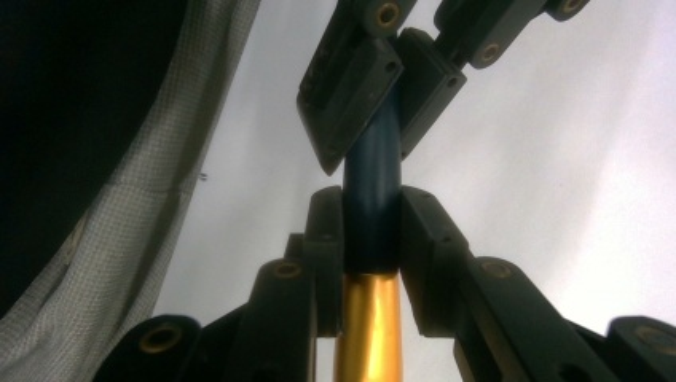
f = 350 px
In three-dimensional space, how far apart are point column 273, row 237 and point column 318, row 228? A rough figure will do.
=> Looks like 8 centimeters.
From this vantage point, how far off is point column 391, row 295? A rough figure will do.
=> It's about 9 centimeters away.
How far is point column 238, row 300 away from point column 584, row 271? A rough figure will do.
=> Roughly 18 centimeters.
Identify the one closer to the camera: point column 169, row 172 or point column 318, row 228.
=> Point column 318, row 228 is in front.
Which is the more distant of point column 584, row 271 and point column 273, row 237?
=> It would be point column 584, row 271.
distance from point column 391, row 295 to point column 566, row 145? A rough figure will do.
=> Roughly 15 centimeters.
